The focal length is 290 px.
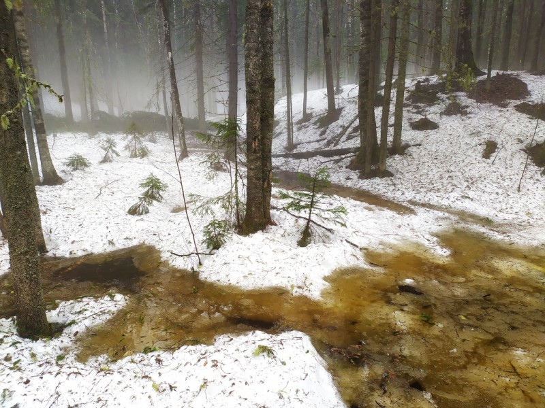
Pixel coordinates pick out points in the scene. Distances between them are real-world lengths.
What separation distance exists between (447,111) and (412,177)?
6908mm

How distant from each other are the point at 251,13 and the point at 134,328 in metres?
7.05

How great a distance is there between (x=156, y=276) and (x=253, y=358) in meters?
3.80

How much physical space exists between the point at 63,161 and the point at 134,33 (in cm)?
3236

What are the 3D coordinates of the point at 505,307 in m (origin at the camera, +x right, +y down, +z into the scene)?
(4.37, 1.93, 5.40)

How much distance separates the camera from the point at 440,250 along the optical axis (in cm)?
775

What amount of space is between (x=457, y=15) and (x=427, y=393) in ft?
88.2

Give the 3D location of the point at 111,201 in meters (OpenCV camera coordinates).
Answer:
(-5.79, -0.09, 10.37)

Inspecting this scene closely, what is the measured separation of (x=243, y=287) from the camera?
20.5 ft

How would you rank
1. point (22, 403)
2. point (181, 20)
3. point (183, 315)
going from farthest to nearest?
1. point (181, 20)
2. point (183, 315)
3. point (22, 403)

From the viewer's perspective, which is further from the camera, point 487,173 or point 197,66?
point 197,66

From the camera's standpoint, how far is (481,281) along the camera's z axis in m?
6.31

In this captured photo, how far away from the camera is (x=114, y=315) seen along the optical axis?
527 cm

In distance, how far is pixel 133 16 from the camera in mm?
36312

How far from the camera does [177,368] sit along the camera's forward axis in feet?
12.5

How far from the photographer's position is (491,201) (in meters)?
10.8

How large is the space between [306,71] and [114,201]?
19.8 metres

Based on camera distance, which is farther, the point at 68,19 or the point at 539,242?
the point at 68,19

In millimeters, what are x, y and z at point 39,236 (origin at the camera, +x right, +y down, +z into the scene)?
(-6080, 846, 7543)

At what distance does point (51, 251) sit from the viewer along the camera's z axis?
7.74 meters

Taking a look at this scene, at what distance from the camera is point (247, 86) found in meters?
6.98

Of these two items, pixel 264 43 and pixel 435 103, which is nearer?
pixel 264 43

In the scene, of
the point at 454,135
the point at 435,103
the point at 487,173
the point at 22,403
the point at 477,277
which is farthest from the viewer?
the point at 435,103
